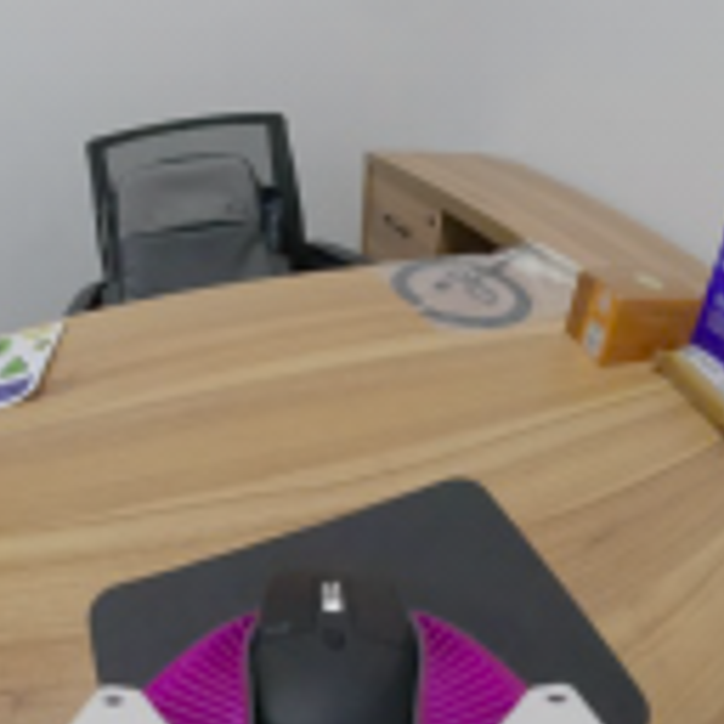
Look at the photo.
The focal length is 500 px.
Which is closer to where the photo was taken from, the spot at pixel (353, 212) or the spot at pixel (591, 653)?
the spot at pixel (591, 653)
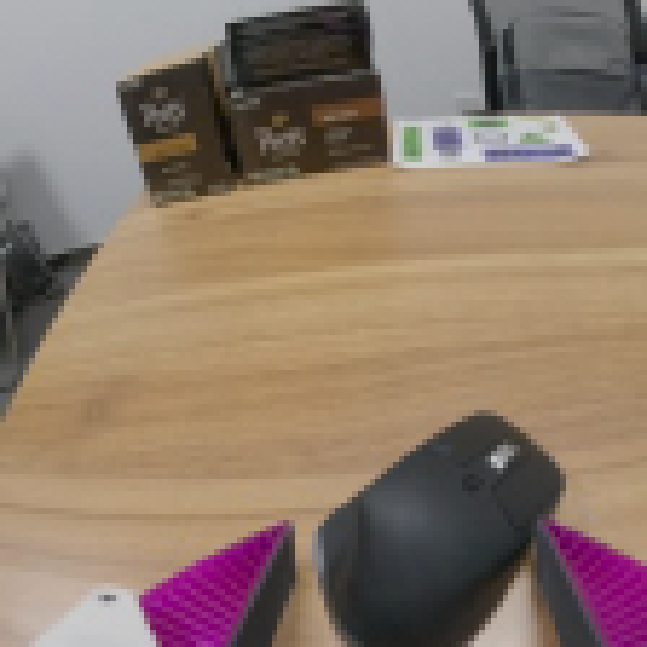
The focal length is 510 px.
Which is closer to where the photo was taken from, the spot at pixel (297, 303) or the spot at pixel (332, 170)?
the spot at pixel (297, 303)
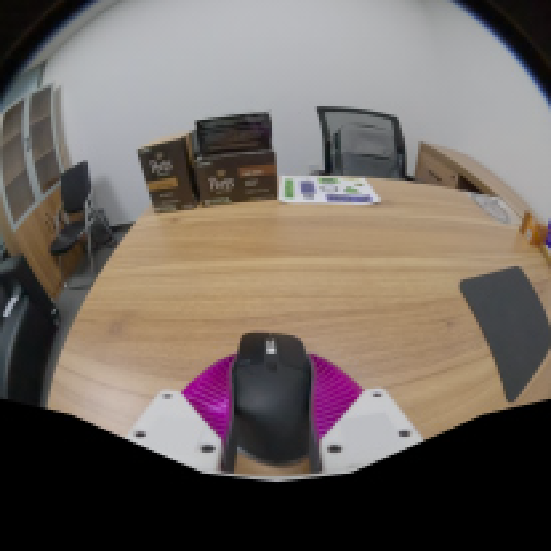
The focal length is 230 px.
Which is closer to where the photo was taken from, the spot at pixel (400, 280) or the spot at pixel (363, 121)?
the spot at pixel (400, 280)
